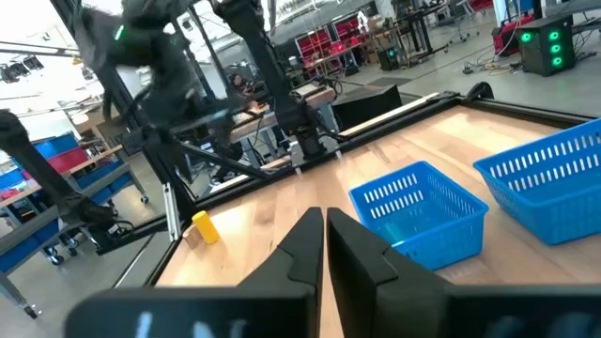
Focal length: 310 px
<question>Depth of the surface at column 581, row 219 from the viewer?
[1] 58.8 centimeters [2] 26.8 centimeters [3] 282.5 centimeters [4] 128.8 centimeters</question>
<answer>2</answer>
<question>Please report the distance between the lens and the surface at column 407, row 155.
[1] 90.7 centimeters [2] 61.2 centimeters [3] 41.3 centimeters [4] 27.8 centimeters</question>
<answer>2</answer>
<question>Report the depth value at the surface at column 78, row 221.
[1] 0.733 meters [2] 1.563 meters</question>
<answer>1</answer>
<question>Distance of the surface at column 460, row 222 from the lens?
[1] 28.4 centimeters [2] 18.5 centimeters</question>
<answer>1</answer>
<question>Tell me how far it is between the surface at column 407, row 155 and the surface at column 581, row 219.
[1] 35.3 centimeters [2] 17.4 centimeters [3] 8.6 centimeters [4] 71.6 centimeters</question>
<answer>1</answer>
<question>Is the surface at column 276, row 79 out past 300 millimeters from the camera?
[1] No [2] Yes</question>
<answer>2</answer>
